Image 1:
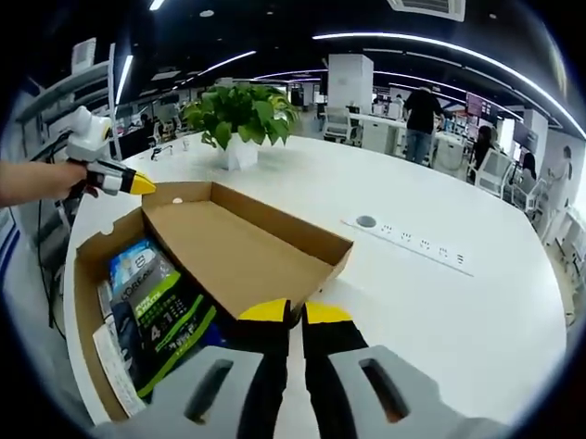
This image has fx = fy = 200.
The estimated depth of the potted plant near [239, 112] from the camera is 0.474 m.
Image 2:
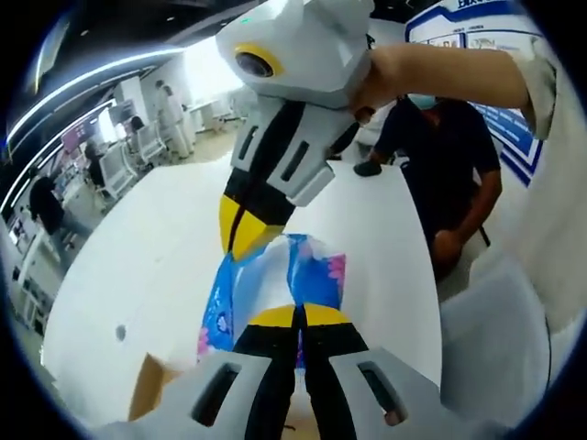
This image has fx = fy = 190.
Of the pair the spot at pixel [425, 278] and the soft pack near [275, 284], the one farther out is the spot at pixel [425, 278].
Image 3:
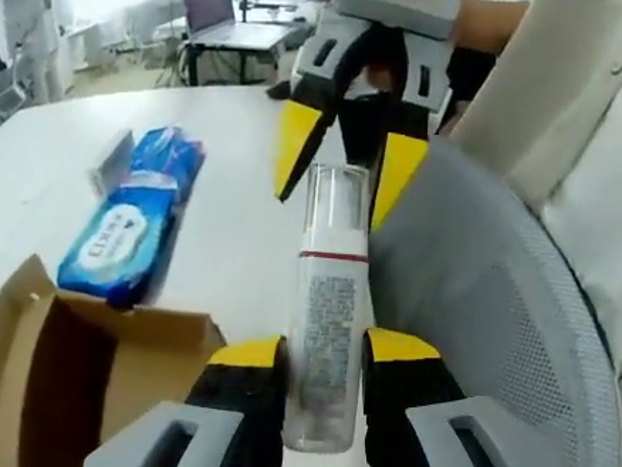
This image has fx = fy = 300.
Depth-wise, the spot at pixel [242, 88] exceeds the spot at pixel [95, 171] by 0.348 m.
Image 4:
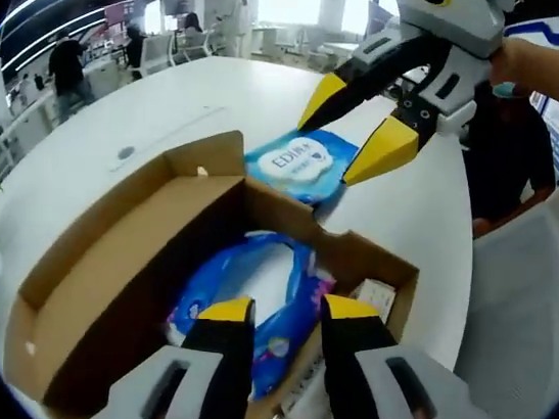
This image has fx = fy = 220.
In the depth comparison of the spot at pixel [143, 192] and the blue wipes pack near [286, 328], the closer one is the blue wipes pack near [286, 328].
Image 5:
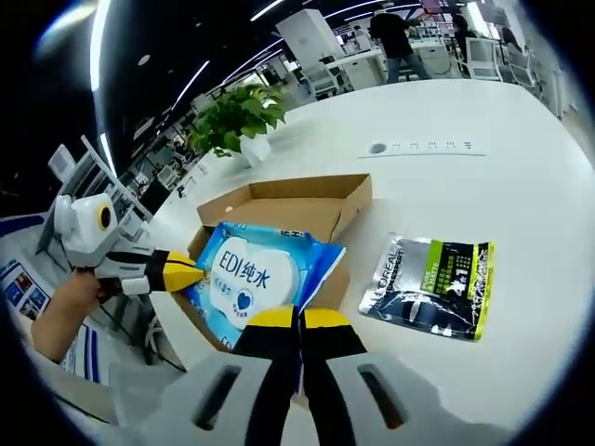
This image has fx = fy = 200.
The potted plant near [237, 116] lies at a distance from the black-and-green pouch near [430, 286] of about 0.643 m.
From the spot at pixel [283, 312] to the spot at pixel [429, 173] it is 0.332 m.
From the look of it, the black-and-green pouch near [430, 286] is 0.181 m from the camera.
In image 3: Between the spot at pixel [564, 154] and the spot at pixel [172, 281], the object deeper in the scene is the spot at pixel [172, 281].
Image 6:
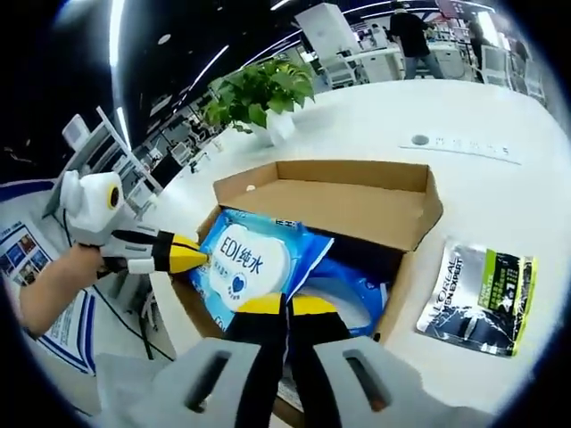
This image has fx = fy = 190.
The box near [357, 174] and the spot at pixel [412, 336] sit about 0.240 m from each other.
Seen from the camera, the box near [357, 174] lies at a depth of 0.277 m.
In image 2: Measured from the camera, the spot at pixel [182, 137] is 2.774 m away.
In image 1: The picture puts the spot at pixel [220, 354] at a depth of 0.055 m.
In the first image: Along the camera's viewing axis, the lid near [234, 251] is 0.216 m out.
